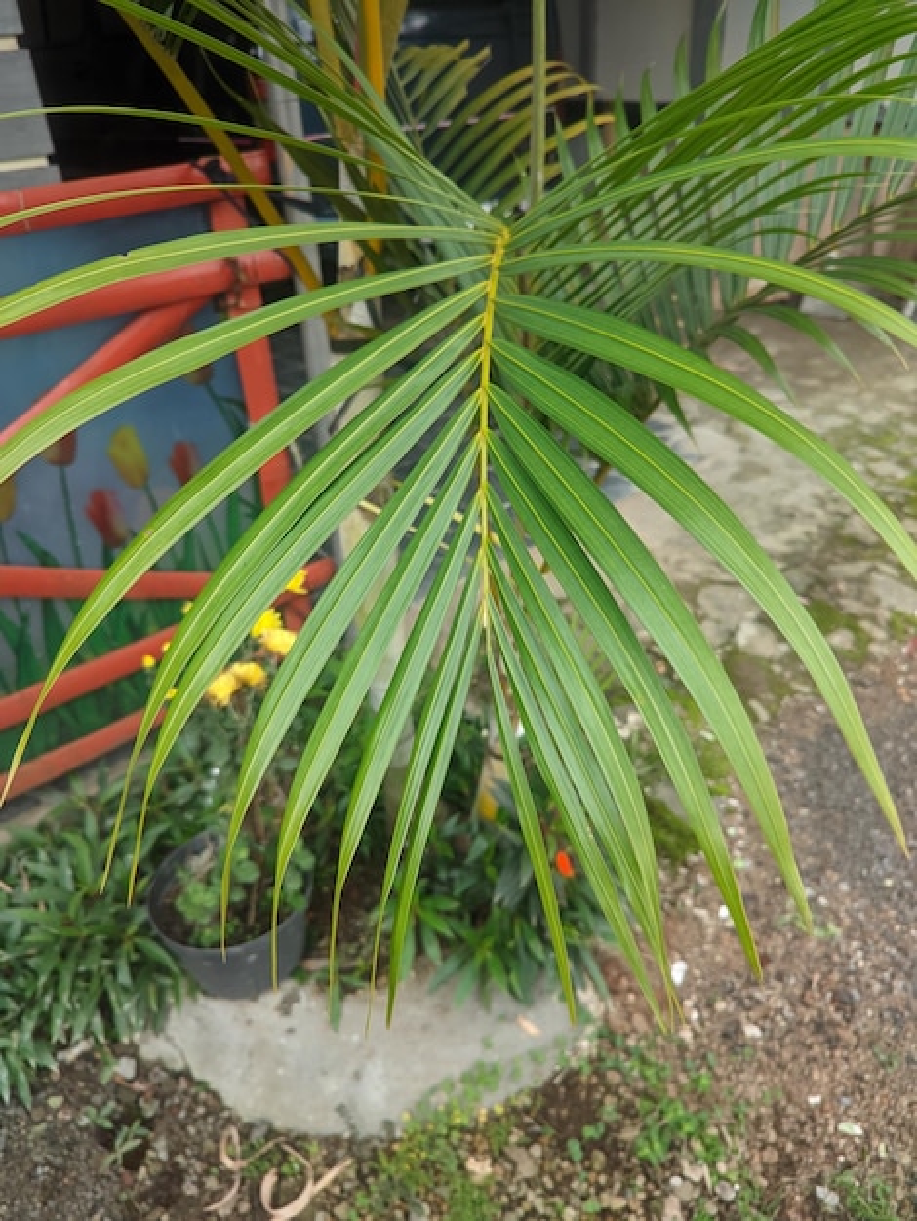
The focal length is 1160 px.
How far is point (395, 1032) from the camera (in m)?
1.520
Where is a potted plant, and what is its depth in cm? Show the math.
Pixel: (244, 876)
Edges: (229, 993), (268, 611)
Size in the image = sqrt((268 - 229)^2 + (993 - 611)^2) = 384 px
Actual size ≈ 50.8 cm
Distance = focal length * actual size / size in the image = 1160 * 50.8 / 384 = 153.5 cm
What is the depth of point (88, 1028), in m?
1.523
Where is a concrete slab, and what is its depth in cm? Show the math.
Pixel: (358, 1058)
Edges: (147, 1058), (584, 1030)
Size in the image = sqrt((584 - 147)^2 + (1058 - 1030)^2) = 438 px
Actual size ≈ 56.5 cm
Distance = focal length * actual size / size in the image = 1160 * 56.5 / 438 = 149.6 cm
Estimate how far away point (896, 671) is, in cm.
213.0
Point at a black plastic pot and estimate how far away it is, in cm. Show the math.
Pixel: (237, 958)
Edges: (153, 878), (278, 982)
Size in the image = sqrt((278 - 153)^2 + (982 - 878)^2) = 163 px
Actual size ≈ 21.1 cm
Distance = focal length * actual size / size in the image = 1160 * 21.1 / 163 = 150.2 cm
